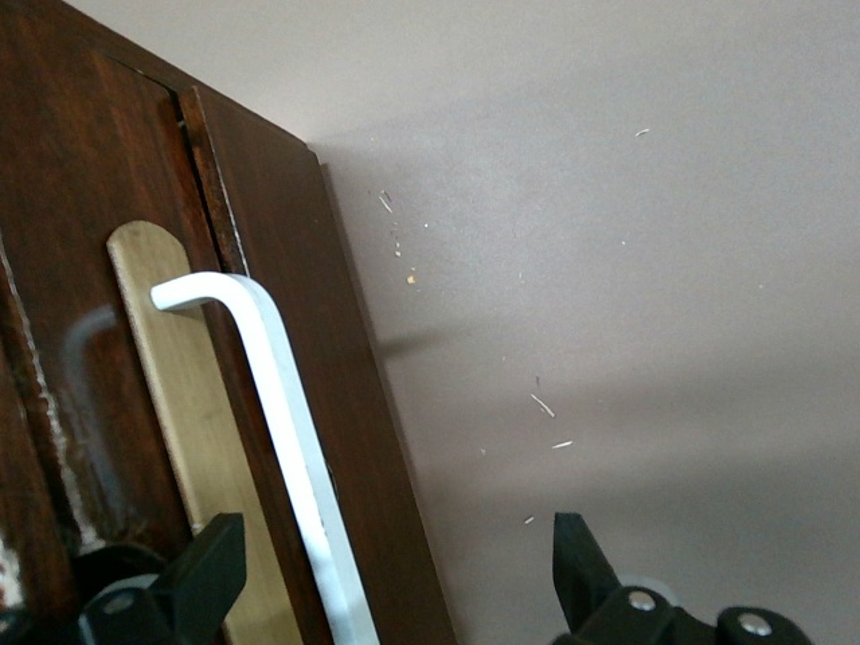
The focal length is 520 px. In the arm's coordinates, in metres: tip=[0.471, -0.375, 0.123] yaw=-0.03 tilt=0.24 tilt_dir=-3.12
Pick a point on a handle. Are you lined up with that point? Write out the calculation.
Handle: pixel (282, 403)
Spot straight below the gripper: (471, 415)
Gap right in the image ≈ -0.024 m
Gap up in the image ≈ 0.044 m
Image right, in the arm's axes = (cos(yaw), sin(yaw)) = (cos(-0.03), sin(-0.03)) = (1.000, -0.030)
Image up, in the arm's axes = (-sin(yaw), cos(yaw)) = (0.030, 1.000)
Move = gap right * image right + gap up * image up = -0.024 * (1.000, -0.030) + 0.044 * (0.030, 1.000) = (-0.023, 0.045) m
Goal = tip + move = (0.471, -0.375) + (-0.023, 0.045) = (0.448, -0.330) m
Distance to move = sqrt((-0.023)^2 + 0.045^2) = 0.051 m
Lined up (within 0.02 m)? 0.051 >= 0.02, so no
